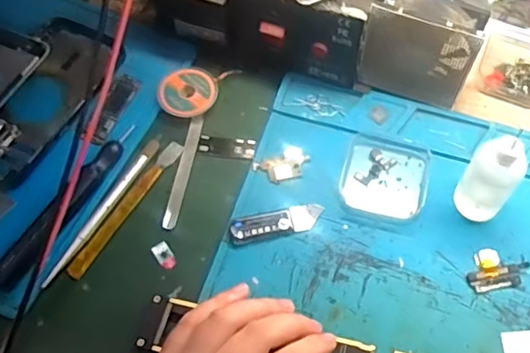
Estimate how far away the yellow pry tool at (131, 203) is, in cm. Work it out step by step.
Opposite edges: (178, 143), (68, 277)
Physical size across the view: about 12.5 cm
Size in pixels = sqrt((178 - 68)^2 + (277 - 143)^2) = 173 px
Focal length: about 560 px
Depth = focal length * physical size / size in pixels = 560 * 12.5 / 173 = 40.5 cm
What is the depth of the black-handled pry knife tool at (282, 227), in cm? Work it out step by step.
Opposite edges: (228, 232), (321, 214)
Physical size across the view: about 6.7 cm
Size in pixels = sqrt((321 - 228)^2 + (232 - 214)^2) = 95 px
Depth = focal length * physical size / size in pixels = 560 * 6.7 / 95 = 39.5 cm
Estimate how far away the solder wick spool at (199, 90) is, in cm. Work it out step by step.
Opposite edges: (157, 101), (241, 72)
Physical size across the view: about 7.0 cm
Size in pixels = sqrt((241 - 157)^2 + (101 - 72)^2) = 89 px
Depth = focal length * physical size / size in pixels = 560 * 7.0 / 89 = 44.0 cm
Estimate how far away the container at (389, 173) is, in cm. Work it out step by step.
Opposite edges: (342, 168), (426, 189)
Physical size across the view: about 6.5 cm
Size in pixels = sqrt((426 - 342)^2 + (189 - 168)^2) = 87 px
Depth = focal length * physical size / size in pixels = 560 * 6.5 / 87 = 41.8 cm
